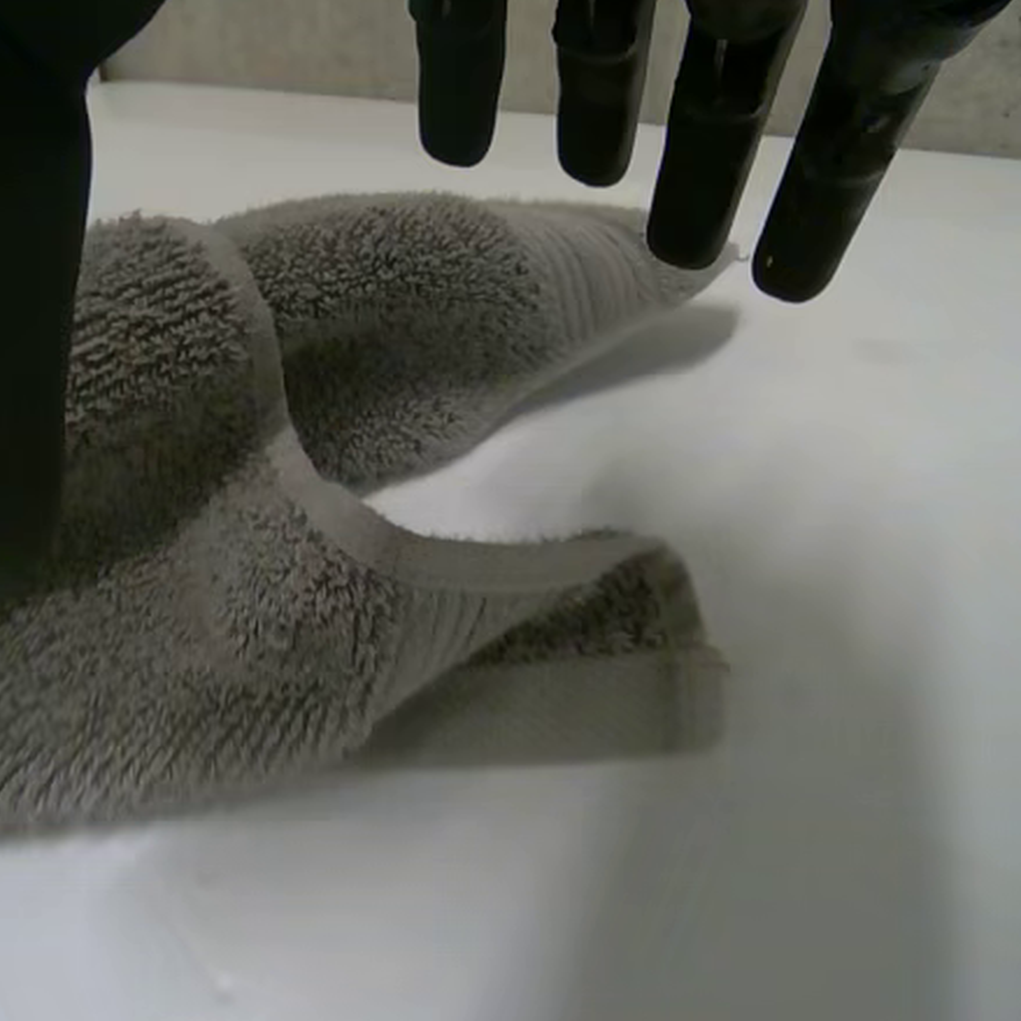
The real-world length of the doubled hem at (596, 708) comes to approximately 7.1 cm.
